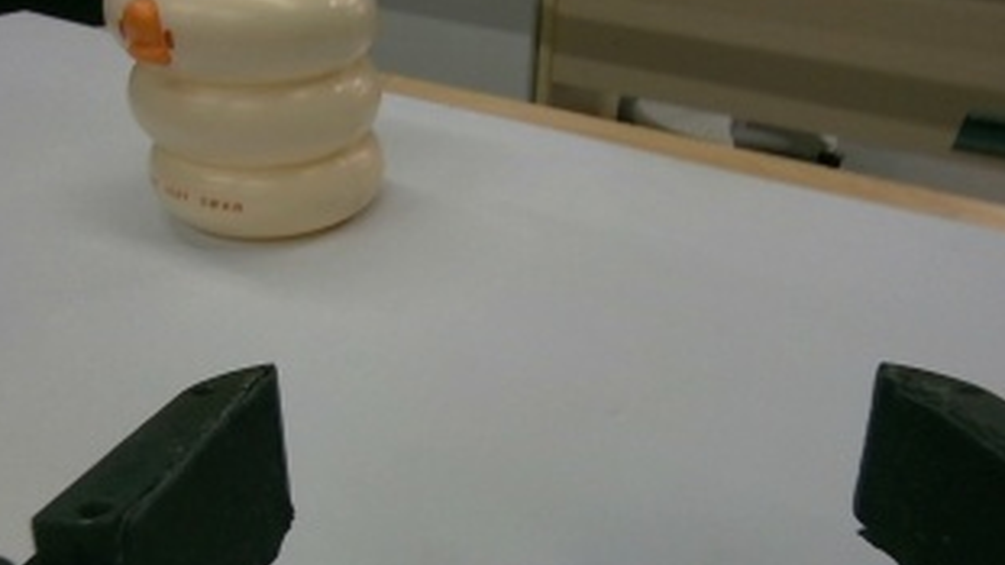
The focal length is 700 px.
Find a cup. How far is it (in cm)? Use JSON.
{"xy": [253, 104], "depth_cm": 26.1}
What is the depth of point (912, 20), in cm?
115.2
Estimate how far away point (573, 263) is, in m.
0.300
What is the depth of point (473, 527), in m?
0.186
